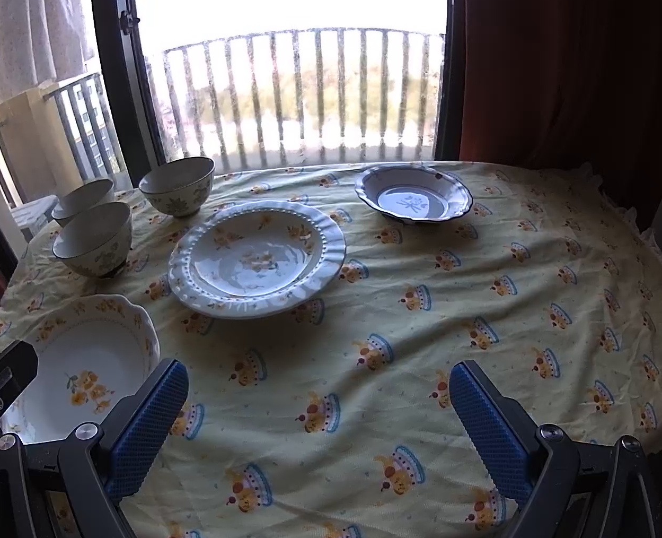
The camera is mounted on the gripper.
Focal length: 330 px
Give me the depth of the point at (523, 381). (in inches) 10.4 inches
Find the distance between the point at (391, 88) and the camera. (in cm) 71.6 centimetres
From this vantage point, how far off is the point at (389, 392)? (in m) 0.267 metres
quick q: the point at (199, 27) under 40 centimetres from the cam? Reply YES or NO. NO
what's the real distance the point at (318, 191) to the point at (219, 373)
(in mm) 344 millimetres
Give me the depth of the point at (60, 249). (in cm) 32.7 centimetres
